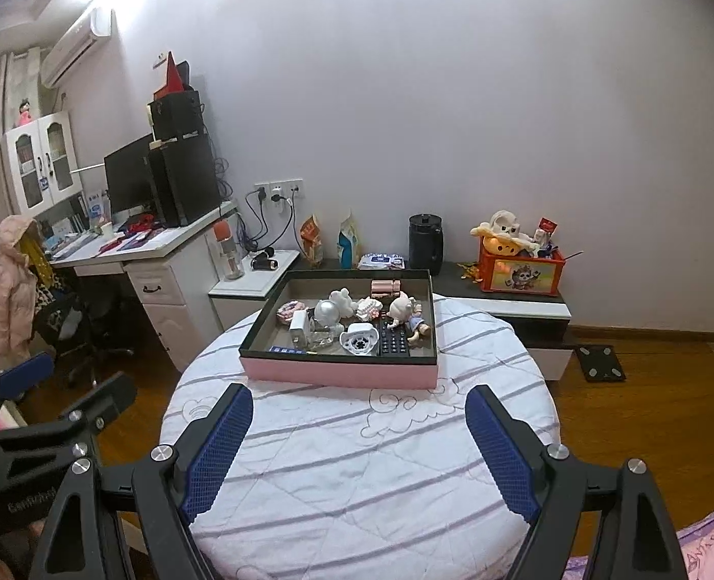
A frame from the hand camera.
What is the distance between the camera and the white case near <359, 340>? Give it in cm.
It's roughly 46.0 centimetres from the lens.

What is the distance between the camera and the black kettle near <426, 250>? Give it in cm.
Approximately 121.6 centimetres.

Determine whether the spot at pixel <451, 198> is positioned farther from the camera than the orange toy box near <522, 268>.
yes

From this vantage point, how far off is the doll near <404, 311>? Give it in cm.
Depth: 49.0 centimetres.

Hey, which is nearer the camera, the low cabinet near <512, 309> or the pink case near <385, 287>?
Should be the pink case.

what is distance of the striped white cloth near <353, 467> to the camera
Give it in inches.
About 12.6 inches from the camera.

